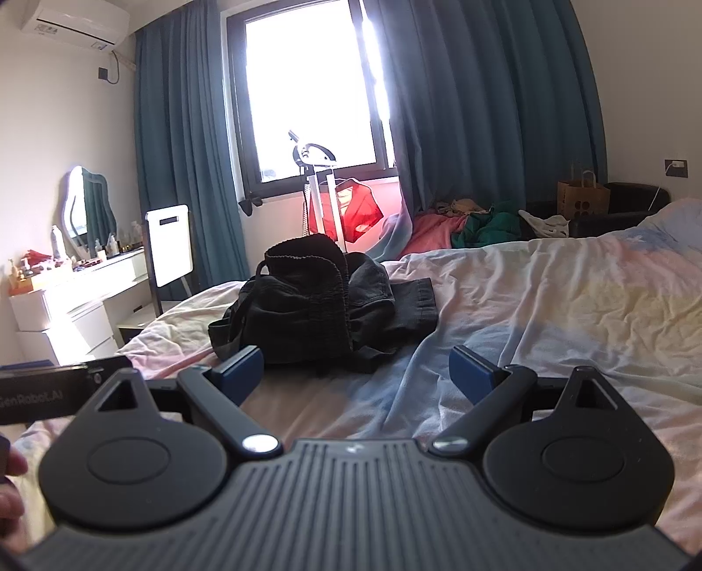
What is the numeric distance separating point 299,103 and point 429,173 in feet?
3.062

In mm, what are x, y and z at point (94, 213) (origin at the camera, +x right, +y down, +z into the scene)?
(-1487, -336, 1386)

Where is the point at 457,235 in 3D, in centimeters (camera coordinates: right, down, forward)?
(44.3, -16.6, 139.7)

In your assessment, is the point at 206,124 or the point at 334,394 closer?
the point at 334,394

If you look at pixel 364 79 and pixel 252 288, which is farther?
pixel 364 79

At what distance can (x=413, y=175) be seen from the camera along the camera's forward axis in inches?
60.24

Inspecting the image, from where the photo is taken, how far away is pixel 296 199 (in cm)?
183.2

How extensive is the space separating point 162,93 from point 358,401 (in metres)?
2.272

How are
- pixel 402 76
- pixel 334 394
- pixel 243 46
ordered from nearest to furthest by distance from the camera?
pixel 334 394, pixel 402 76, pixel 243 46

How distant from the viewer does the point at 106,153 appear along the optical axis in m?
1.463

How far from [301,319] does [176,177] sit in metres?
1.859

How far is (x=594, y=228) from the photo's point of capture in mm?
1021

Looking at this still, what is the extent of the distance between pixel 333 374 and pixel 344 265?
230mm

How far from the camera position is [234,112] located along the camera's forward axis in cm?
179.6

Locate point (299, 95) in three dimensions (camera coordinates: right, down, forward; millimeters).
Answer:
(-358, -1099, 1793)

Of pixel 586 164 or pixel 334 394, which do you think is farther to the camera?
pixel 586 164

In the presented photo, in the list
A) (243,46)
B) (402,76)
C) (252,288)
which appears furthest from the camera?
(243,46)

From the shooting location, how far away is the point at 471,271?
676mm

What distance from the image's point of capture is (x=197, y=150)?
1.708 metres

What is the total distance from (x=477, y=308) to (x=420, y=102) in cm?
135.4

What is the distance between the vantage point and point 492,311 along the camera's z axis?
20.31 inches

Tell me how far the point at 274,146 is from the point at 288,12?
97.9 cm

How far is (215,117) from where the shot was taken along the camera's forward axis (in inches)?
65.79
